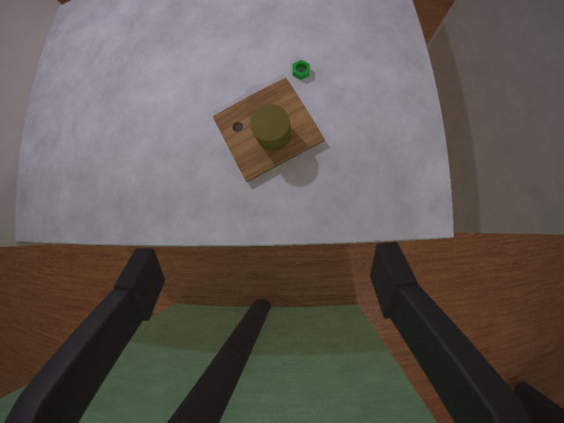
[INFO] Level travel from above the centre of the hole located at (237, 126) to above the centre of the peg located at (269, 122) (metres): 0.054
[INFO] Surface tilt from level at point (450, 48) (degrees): 90
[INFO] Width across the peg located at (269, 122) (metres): 0.050
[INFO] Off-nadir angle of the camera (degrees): 5
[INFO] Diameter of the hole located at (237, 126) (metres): 0.016
